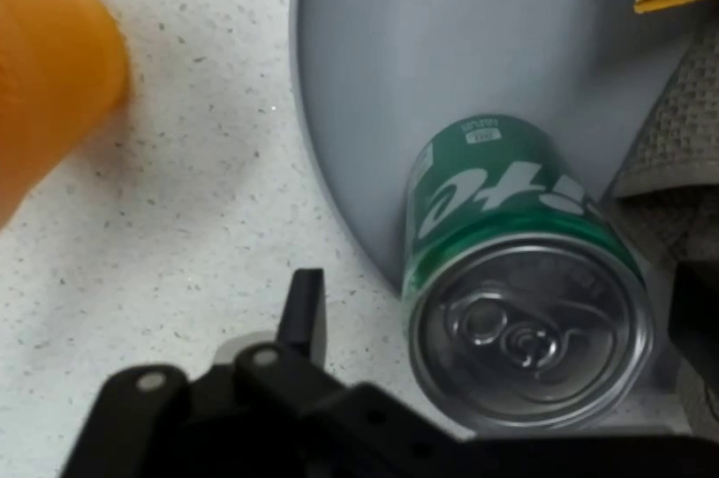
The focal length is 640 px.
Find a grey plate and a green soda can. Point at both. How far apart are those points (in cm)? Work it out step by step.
Grey plate: at (464, 18), depth ≈ 21.6 cm
Green soda can: at (526, 305), depth ≈ 14.6 cm
Difference across the image ≈ 8.7 cm
Depth difference = 21.6 - 14.6 = 7.0 cm
Total distance = √(difference across the image² + depth difference²) = √(8.7² + 7.0²) = 11.2 cm
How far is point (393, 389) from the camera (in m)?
0.278
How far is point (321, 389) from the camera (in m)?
0.101
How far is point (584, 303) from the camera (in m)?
0.144
